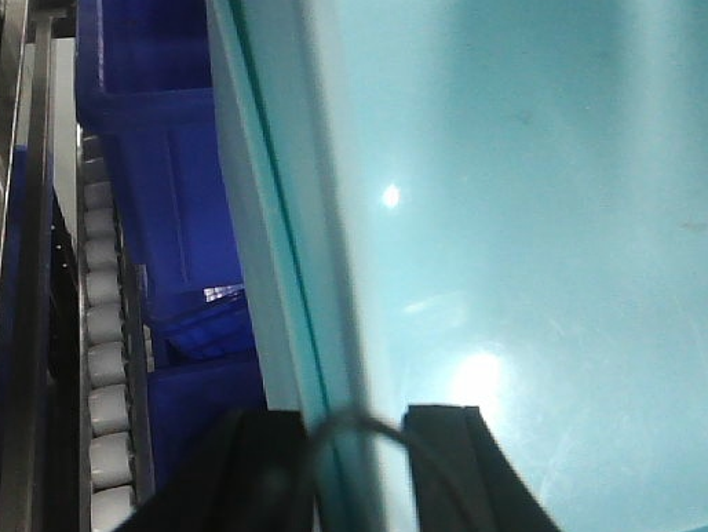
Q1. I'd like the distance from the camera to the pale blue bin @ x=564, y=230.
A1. 8.6 in.

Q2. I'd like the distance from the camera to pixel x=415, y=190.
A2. 8.3 in.

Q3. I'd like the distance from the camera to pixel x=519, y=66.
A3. 8.6 in.

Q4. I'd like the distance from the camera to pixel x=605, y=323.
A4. 8.6 in.

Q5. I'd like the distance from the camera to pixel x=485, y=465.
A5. 3.7 in.

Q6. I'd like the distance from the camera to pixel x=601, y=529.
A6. 8.7 in.

